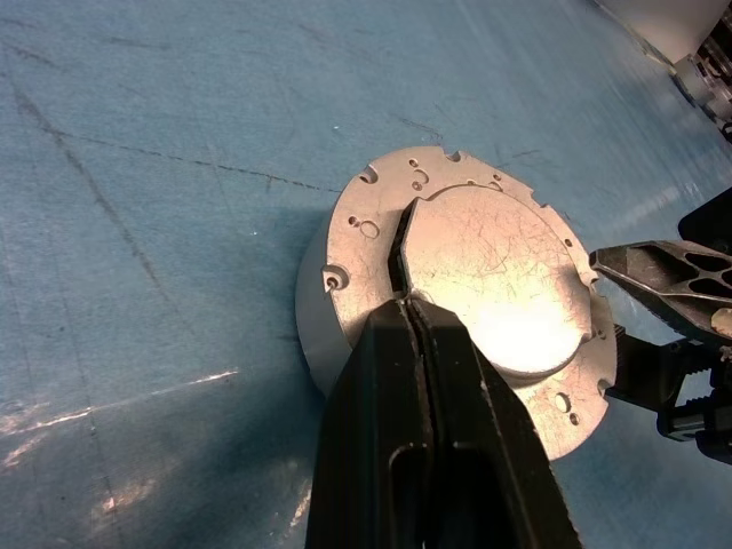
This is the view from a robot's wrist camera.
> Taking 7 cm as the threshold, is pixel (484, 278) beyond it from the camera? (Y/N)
Y
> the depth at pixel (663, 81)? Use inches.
about 25.1 in
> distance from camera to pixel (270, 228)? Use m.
about 0.142 m
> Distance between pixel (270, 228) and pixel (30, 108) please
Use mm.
about 69 mm
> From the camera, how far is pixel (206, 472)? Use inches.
about 4.0 in
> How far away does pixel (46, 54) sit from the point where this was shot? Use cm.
about 12.4 cm
